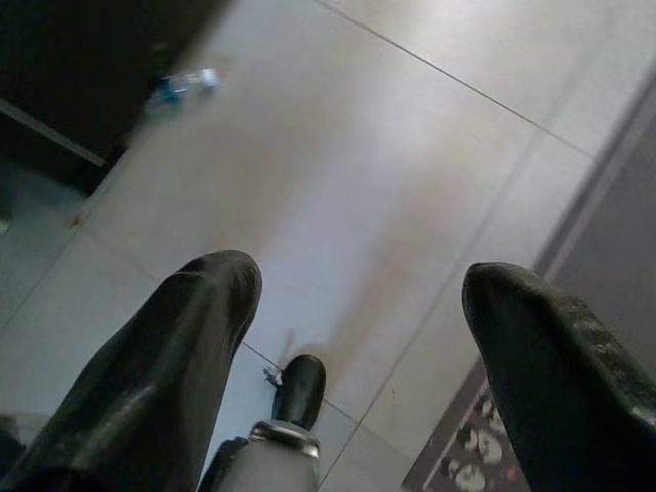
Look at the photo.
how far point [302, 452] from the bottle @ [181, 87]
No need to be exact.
638 mm

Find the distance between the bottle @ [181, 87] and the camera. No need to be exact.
735 mm

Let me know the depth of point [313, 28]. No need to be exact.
727 mm

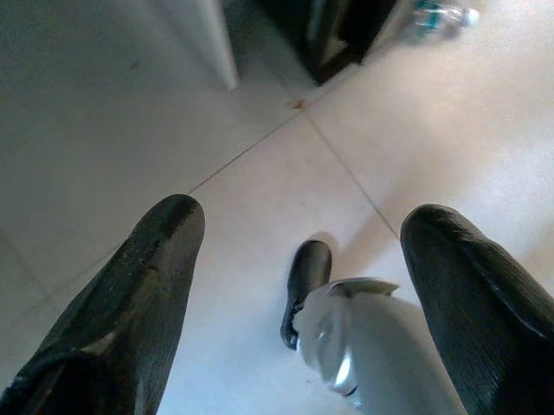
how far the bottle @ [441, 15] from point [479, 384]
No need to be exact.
739 mm

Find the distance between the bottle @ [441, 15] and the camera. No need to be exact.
643 mm

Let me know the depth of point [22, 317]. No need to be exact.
604 mm

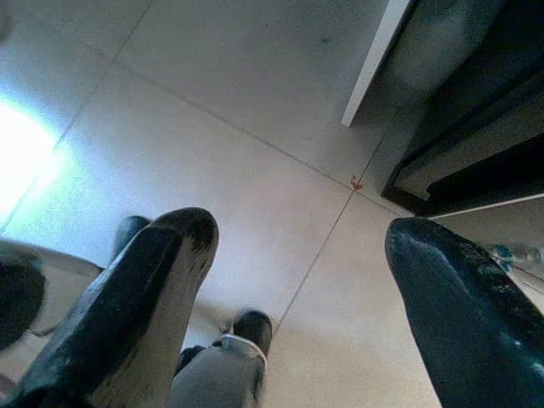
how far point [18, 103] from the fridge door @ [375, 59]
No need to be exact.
659 mm

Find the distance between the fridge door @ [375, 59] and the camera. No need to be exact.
438 mm

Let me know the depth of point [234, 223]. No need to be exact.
632 mm

